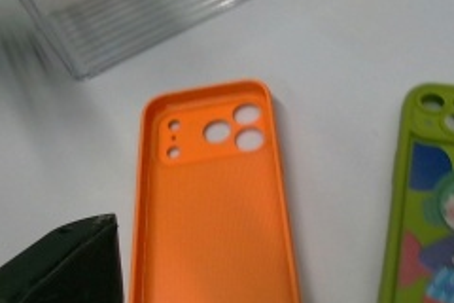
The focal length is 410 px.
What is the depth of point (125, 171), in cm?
23.5
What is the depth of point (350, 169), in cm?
21.7
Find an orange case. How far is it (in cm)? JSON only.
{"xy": [214, 290], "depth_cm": 18.9}
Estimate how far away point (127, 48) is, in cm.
29.4
